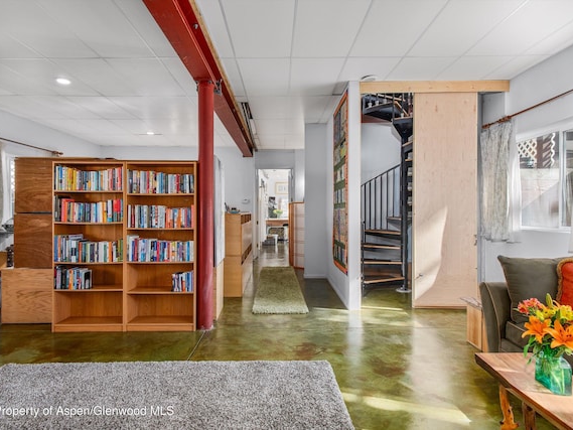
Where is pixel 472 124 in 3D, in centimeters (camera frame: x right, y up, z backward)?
(248, 121, -436)

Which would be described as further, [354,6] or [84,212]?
[84,212]

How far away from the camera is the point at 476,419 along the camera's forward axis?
1.99 m

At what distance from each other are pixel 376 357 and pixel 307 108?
12.6ft

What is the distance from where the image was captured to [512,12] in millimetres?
2790

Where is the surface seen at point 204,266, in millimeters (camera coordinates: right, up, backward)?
(-878, -551, -3411)

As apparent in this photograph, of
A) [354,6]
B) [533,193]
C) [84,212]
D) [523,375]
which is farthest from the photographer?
[533,193]

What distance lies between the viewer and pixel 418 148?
4.36 meters

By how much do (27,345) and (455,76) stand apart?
560cm

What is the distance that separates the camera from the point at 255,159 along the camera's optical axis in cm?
866

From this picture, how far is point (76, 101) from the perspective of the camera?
4734mm

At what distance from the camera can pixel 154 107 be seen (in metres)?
5.11

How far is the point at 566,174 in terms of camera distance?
3.65 meters

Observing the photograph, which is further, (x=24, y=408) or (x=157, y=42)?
(x=157, y=42)

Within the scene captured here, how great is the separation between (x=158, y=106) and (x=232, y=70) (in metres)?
1.87

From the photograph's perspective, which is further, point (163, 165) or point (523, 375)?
point (163, 165)

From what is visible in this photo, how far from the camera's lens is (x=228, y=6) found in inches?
103

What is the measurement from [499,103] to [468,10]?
212cm

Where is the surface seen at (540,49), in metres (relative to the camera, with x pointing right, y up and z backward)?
(2.65, 1.73, -3.46)

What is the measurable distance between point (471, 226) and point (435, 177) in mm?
799

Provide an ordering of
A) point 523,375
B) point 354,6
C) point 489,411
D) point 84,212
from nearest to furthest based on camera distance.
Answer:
1. point 523,375
2. point 489,411
3. point 354,6
4. point 84,212

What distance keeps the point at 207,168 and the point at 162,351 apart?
1854 mm

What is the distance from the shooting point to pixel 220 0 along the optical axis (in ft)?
8.36
